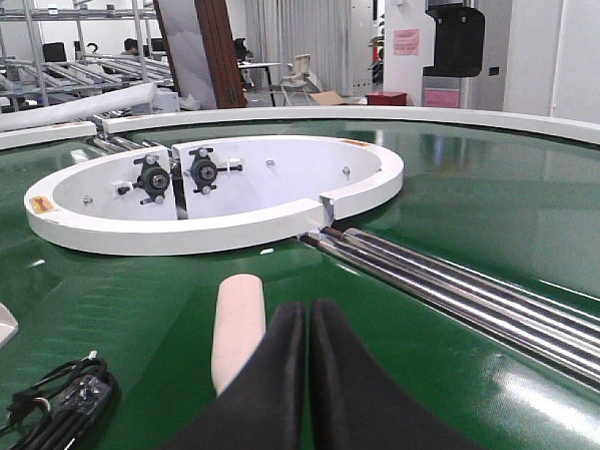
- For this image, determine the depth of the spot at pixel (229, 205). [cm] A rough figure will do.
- around 118 cm
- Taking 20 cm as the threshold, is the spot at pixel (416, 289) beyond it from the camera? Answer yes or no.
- yes
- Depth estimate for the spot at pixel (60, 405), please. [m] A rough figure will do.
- around 0.35 m
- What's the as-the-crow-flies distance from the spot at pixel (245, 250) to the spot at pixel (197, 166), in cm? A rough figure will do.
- around 53 cm
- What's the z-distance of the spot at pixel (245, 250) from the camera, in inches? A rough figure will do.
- around 25 in
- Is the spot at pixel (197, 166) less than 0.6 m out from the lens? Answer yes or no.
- no
